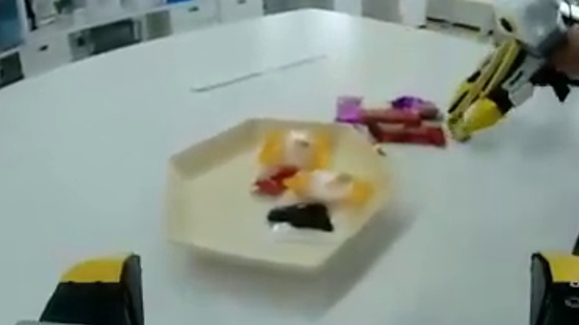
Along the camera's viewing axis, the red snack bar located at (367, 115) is 17.2 inches out.
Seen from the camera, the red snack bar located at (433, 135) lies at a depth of 15.5 inches.
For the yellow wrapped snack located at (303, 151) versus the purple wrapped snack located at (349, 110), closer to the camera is the yellow wrapped snack.
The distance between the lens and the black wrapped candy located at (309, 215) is 10.3 inches.
